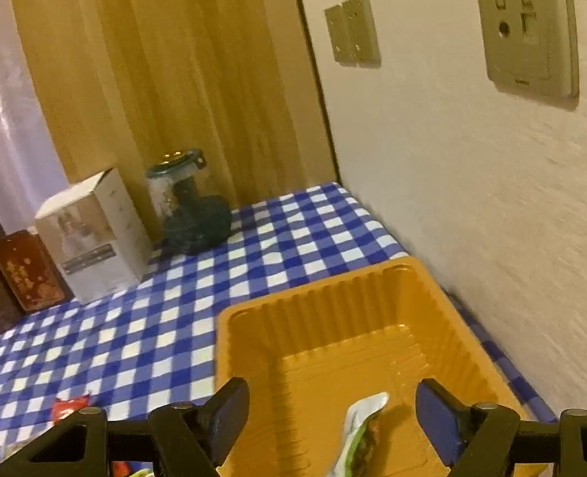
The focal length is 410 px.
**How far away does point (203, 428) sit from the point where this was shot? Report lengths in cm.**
9.0 centimetres

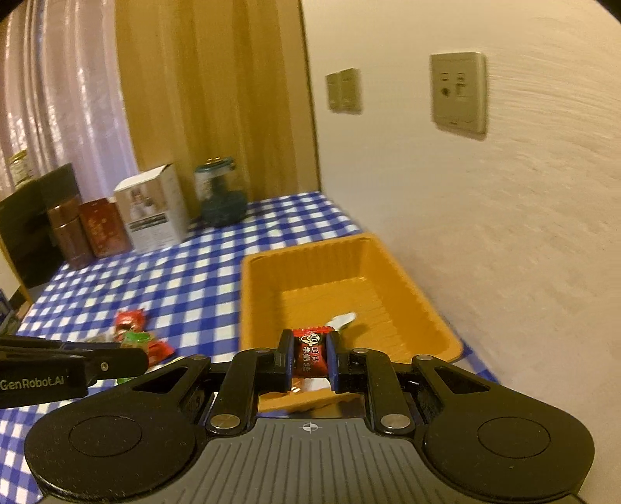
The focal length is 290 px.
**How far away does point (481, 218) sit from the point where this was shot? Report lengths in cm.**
27.0 centimetres

